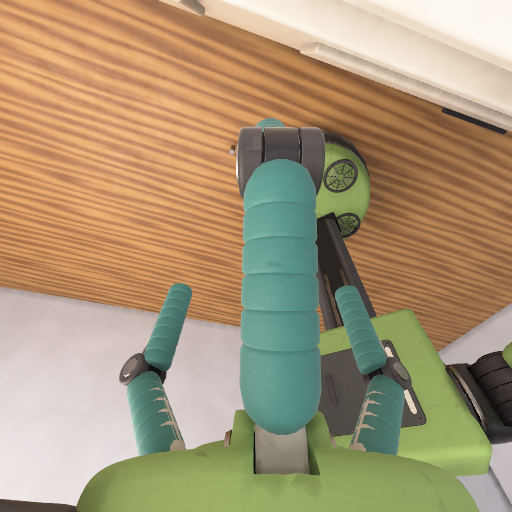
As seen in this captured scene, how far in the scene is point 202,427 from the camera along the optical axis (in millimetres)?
1494

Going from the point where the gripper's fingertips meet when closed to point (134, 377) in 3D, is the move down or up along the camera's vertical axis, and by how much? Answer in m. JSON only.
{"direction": "down", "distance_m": 0.054}

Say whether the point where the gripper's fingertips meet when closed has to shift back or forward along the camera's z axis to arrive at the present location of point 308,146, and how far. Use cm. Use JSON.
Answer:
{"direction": "back", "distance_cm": 8.7}

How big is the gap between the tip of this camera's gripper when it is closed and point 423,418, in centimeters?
39.7

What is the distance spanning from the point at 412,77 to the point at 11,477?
83.91 inches

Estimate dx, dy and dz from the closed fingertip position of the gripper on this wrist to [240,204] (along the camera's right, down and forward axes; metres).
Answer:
(-0.090, -0.283, 1.211)

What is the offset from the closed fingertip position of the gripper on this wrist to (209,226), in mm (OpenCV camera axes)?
(-280, -173, 1306)

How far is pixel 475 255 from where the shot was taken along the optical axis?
61.23 inches

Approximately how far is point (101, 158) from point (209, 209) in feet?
1.862

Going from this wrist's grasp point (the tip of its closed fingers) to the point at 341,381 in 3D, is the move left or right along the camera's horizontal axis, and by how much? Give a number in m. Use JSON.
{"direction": "right", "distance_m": 0.148}

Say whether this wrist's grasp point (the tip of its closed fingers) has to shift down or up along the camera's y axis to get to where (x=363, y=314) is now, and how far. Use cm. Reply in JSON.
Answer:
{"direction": "down", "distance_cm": 3.2}

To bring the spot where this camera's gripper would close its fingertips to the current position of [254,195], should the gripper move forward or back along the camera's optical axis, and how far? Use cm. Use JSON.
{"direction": "back", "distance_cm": 8.8}

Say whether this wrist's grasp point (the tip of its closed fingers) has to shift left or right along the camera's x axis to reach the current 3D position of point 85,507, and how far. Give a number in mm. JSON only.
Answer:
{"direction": "left", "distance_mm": 32}

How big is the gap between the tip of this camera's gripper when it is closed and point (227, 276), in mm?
1593

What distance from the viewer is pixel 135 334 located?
1.806 meters

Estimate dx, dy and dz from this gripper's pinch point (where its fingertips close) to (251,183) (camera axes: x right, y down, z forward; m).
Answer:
(-0.006, -0.011, -0.088)

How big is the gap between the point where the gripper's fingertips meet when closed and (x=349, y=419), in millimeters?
399

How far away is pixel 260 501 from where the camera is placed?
0.097ft

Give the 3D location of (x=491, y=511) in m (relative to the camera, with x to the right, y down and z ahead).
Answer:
(1.526, 1.656, 1.577)

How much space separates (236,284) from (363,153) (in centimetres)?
112.4
